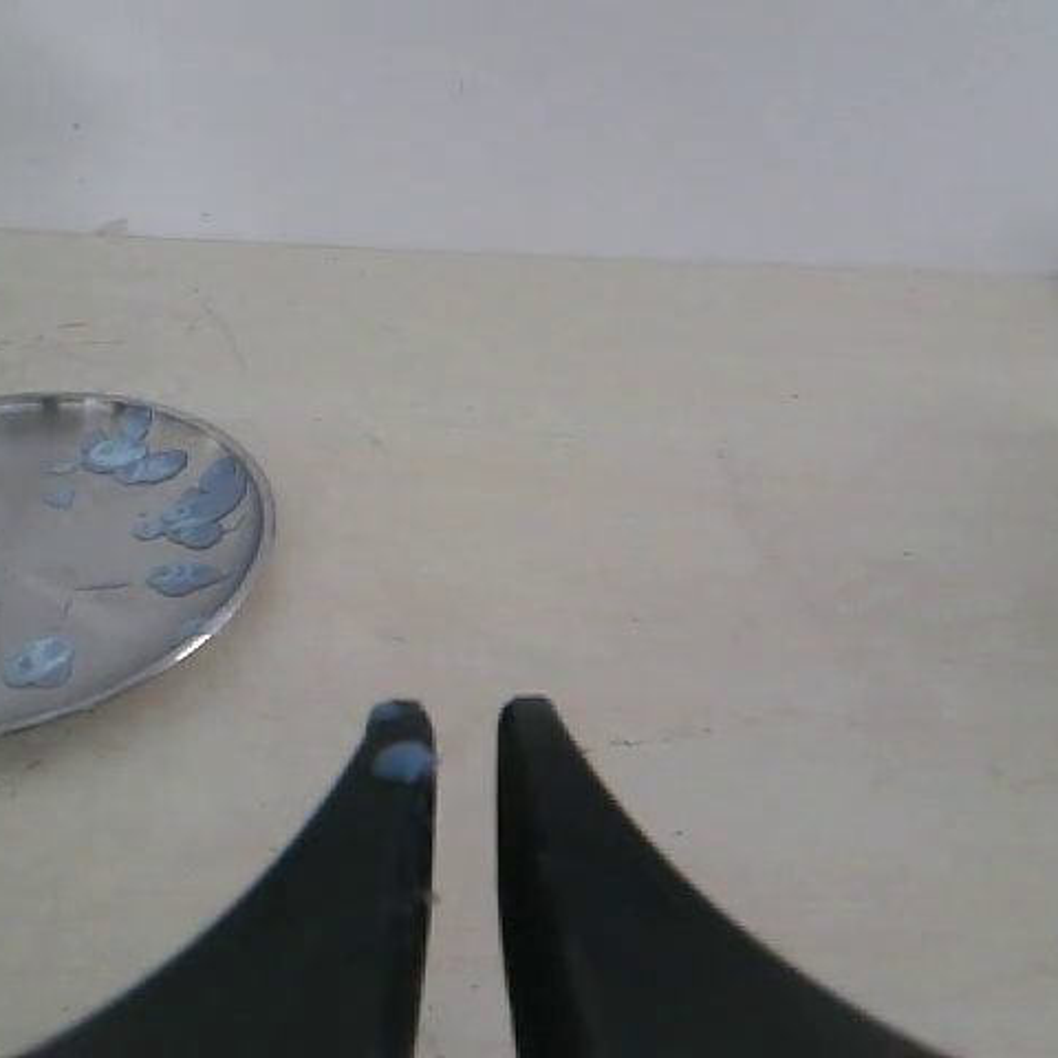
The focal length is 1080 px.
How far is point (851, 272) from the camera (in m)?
0.659
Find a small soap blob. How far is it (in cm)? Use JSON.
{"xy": [42, 662], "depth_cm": 34.5}
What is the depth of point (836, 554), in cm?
42.0
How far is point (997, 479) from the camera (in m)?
0.472
